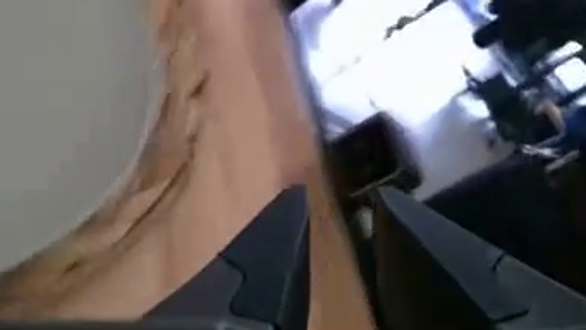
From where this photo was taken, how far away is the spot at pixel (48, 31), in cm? About 22.1 cm from the camera.
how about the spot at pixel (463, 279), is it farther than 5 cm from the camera Yep.
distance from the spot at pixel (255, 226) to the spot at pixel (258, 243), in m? The distance is about 0.005 m.
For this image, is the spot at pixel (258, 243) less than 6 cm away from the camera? Nope.
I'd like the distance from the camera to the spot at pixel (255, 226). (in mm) Roughly 84 mm from the viewpoint.
